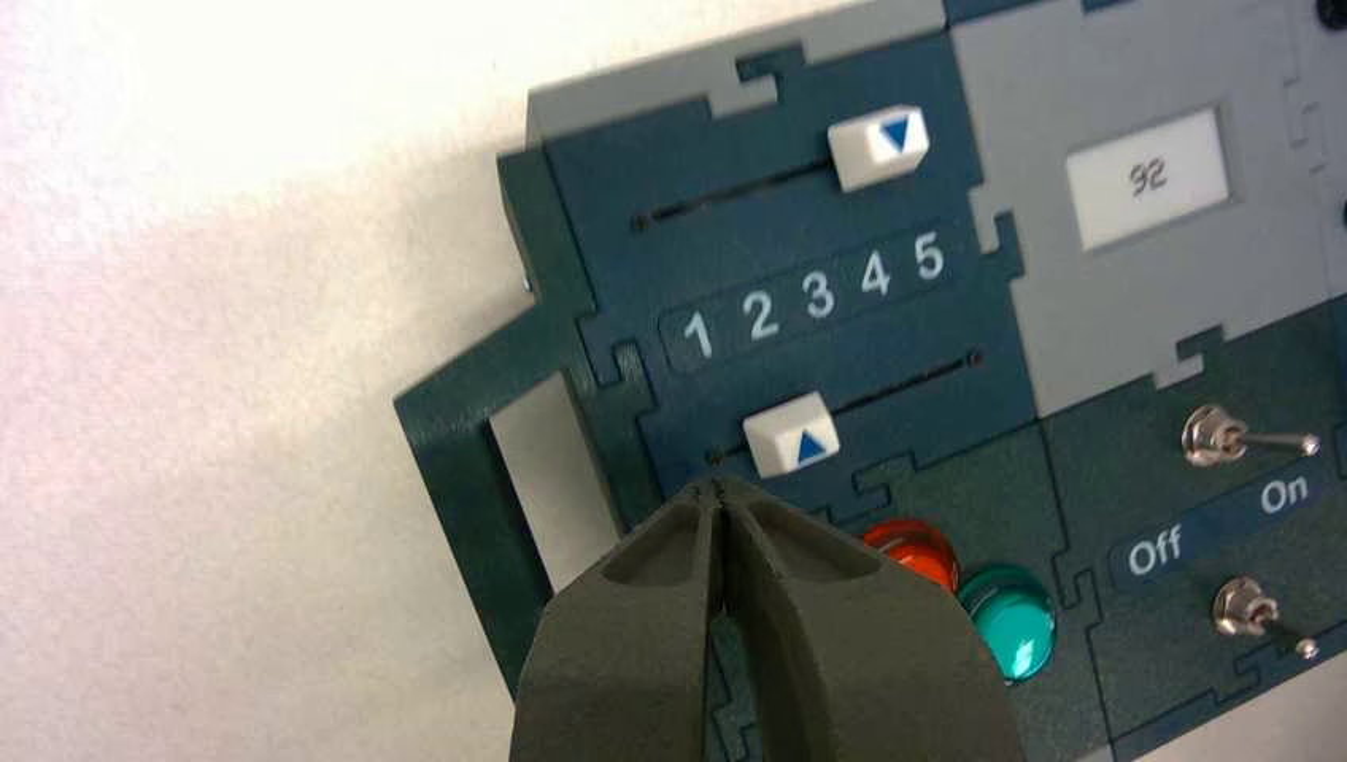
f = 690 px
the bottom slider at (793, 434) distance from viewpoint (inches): 6
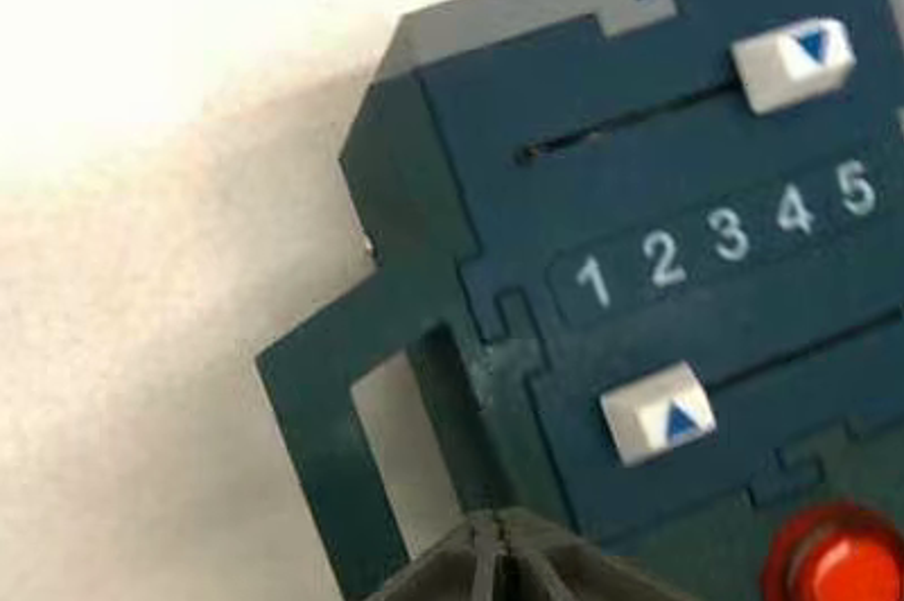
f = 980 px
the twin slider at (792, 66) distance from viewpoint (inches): 7
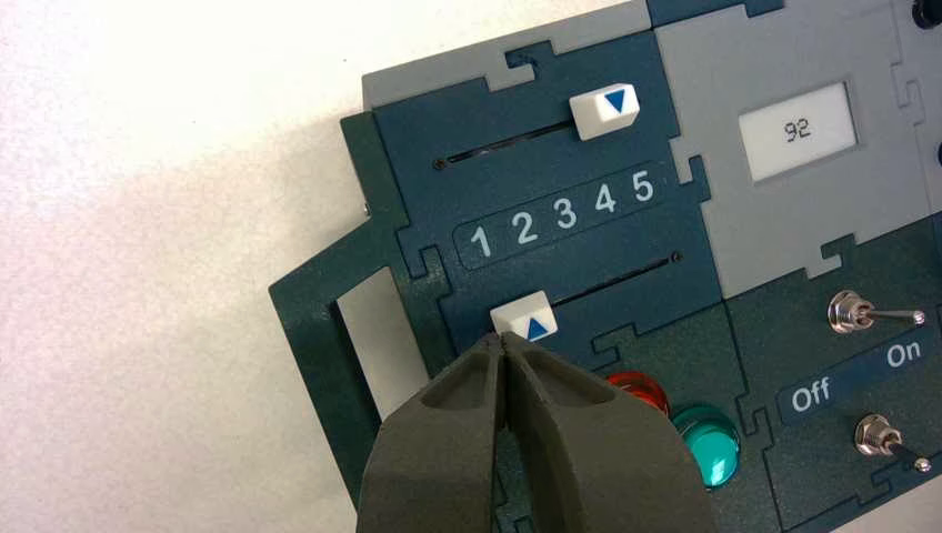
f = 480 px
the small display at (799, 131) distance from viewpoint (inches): 7
